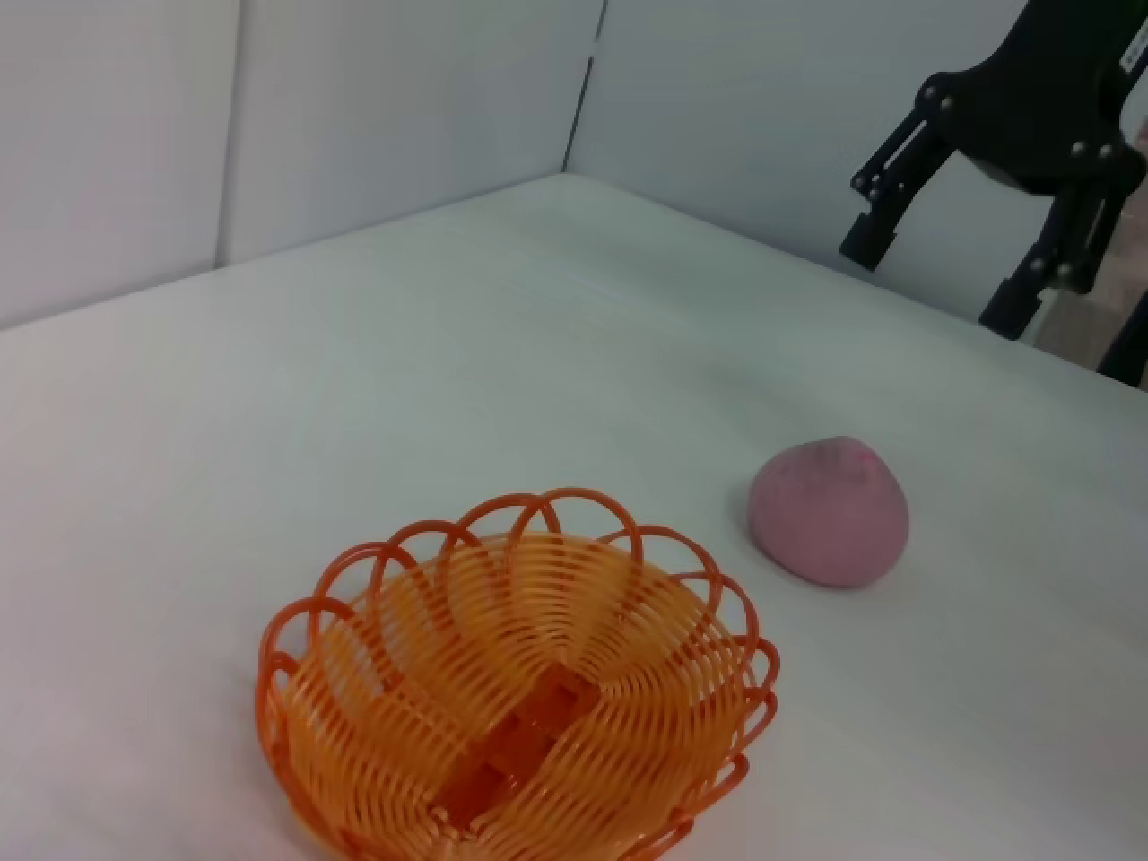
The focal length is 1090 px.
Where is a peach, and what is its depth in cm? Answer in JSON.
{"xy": [827, 513], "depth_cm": 42.5}
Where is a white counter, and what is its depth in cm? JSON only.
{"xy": [361, 361], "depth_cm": 50.7}
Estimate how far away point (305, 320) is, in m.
0.53
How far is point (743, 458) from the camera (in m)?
0.52
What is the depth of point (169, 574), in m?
0.35
